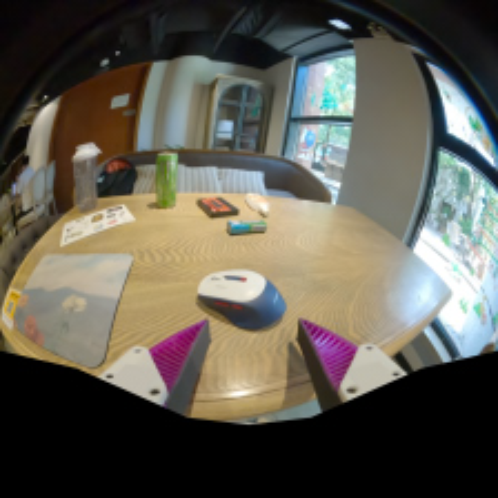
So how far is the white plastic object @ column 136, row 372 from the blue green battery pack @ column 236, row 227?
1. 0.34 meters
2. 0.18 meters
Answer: 1
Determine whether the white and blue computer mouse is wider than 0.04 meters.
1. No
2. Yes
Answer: 2
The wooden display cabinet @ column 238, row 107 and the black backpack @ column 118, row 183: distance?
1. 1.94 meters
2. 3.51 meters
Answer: 1
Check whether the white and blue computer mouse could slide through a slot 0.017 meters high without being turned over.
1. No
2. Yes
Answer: 1
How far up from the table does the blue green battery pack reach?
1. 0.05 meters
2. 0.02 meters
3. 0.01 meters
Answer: 2
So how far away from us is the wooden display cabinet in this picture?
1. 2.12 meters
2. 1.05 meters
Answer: 1
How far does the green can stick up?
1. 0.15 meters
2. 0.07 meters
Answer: 1
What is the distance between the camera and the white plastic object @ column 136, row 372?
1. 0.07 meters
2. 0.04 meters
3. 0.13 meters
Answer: 1
